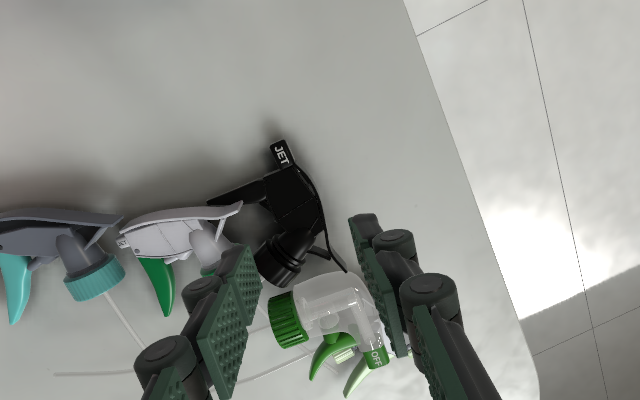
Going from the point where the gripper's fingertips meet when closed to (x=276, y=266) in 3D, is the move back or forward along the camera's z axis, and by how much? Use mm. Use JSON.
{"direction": "forward", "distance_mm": 78}

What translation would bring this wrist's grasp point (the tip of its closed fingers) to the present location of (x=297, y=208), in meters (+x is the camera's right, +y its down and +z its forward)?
(-0.008, -0.026, 0.079)

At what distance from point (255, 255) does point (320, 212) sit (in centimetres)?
5.2

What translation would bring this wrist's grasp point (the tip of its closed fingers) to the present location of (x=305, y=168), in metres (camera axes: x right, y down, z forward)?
(-0.003, -0.052, 0.088)

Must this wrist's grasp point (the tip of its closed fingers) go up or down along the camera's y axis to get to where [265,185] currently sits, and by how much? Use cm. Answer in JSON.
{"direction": "up", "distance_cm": 4.0}

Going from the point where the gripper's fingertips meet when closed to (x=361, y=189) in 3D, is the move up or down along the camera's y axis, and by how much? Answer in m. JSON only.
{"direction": "up", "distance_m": 0.038}

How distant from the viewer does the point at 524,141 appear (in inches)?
28.15

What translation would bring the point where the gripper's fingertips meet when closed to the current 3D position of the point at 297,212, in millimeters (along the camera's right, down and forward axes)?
(-8, -23, 79)

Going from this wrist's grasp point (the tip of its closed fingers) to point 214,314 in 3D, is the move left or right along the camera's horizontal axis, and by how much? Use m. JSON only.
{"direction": "left", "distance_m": 0.028}

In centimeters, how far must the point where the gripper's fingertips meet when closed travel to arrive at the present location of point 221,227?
9.0

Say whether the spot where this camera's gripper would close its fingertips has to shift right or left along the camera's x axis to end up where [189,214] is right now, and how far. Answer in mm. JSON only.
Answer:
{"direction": "left", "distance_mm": 73}

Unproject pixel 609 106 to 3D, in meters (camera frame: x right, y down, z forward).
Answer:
(0.533, -0.172, 0.712)

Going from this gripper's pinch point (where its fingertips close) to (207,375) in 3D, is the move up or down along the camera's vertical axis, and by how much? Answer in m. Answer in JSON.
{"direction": "down", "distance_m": 0.026}

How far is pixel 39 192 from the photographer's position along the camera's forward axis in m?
0.238

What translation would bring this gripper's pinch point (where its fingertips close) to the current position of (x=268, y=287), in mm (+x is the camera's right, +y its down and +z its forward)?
(-31, 34, 119)

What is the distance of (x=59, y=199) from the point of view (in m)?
0.241

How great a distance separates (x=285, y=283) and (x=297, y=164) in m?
0.078

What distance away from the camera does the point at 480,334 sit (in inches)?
13.16

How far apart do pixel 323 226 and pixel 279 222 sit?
1.11 inches

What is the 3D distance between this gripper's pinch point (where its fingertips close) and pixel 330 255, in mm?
87
